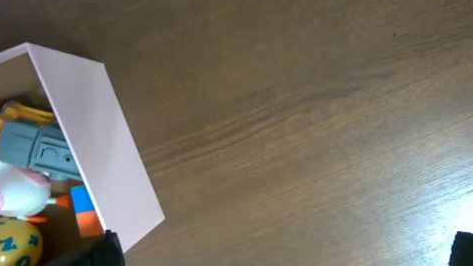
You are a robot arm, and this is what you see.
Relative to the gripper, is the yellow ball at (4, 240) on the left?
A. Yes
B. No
A.
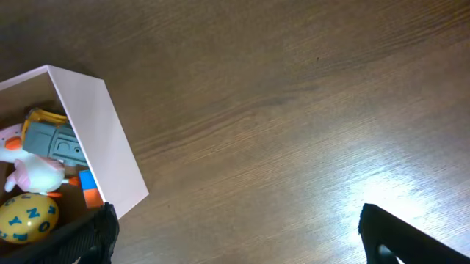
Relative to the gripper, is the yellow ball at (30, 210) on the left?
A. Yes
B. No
A.
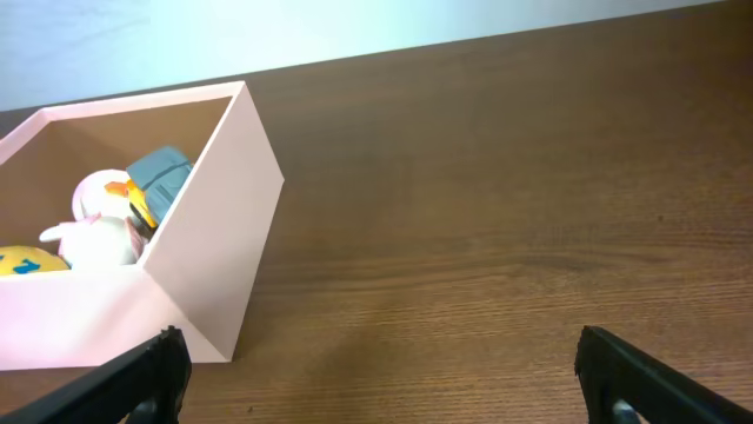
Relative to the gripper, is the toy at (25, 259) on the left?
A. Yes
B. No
A.
